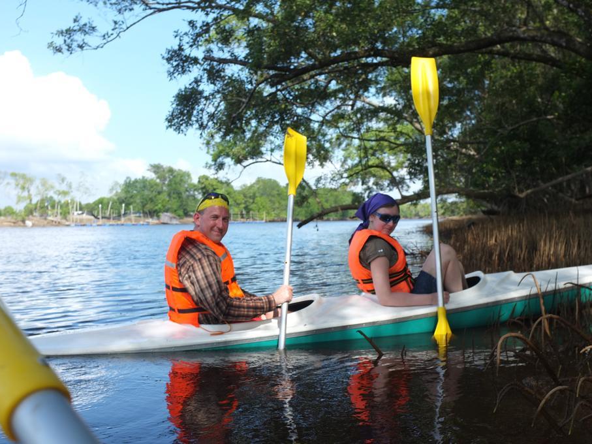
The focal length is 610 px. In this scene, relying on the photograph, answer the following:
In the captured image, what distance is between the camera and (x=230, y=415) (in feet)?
11.6

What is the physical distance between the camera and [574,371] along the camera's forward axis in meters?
3.68

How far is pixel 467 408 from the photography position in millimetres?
3442

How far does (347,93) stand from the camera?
12.9 metres

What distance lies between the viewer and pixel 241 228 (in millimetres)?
73520

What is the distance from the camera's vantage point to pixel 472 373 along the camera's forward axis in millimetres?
4187

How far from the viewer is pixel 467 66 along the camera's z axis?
12.5 m

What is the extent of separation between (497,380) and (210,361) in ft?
7.27

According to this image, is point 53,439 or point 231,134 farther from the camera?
point 231,134

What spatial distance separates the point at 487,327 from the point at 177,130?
22.9 feet

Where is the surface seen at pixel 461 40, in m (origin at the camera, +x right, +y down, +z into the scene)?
(3.04, -3.33, 11.07)

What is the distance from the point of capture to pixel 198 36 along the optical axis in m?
10.1

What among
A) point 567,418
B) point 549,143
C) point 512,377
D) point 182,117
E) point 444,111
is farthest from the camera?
point 444,111

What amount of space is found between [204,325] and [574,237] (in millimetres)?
5927

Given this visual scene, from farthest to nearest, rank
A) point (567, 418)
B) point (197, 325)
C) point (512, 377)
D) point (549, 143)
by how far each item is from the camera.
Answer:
point (549, 143) > point (197, 325) > point (512, 377) > point (567, 418)

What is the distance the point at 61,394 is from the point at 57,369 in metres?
4.70

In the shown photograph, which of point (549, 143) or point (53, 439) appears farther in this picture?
point (549, 143)

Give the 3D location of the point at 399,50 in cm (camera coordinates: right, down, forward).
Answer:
(174, -287, 1015)

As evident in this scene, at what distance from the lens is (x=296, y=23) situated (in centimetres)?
968

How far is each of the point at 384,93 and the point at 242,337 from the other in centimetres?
1136

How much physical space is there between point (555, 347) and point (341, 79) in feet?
31.5

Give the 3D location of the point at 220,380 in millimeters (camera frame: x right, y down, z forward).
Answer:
(-530, 1122, 4300)

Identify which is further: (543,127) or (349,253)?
(543,127)
